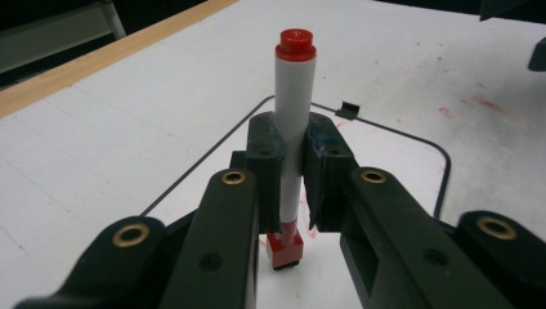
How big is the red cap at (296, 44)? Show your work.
Actual size ≈ 1.0 cm
Edge pixels: (296, 28), (296, 61)
Apparent size = 61 − 28 = 33 px
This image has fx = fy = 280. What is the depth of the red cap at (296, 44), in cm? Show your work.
Depth = focal length × actual size ÷ apparent size = 280 × 1.0 ÷ 33 = 8.5 cm
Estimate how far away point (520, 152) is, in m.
0.21
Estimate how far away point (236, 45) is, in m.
0.35
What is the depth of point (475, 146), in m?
0.22
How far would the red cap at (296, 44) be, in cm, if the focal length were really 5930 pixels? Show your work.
Depth = focal length × actual size ÷ apparent size = 5930 × 1.0 ÷ 33 = 179.7 cm
